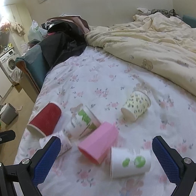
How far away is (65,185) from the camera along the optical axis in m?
0.214

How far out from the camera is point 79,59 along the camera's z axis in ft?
2.302

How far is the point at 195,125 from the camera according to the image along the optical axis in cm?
22.4

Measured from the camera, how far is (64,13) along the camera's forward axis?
1217mm

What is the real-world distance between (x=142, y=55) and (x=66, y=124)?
0.413m

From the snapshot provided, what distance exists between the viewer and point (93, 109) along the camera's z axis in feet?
1.261

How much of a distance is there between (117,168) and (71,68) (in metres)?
0.570

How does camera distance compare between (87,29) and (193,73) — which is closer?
(193,73)

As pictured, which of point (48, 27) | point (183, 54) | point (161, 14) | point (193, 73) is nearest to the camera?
point (193, 73)

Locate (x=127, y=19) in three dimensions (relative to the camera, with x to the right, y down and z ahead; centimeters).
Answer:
(37.0, -104.5, 121.4)

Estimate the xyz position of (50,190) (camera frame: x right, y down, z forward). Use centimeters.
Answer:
(-13.1, 23.4, 20.2)

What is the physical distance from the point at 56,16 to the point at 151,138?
1771 mm

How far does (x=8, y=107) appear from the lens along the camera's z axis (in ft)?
3.879

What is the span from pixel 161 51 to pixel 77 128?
1.481 feet

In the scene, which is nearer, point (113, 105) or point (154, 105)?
point (154, 105)

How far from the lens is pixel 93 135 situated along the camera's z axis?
0.839 feet

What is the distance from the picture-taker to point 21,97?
5.313 feet
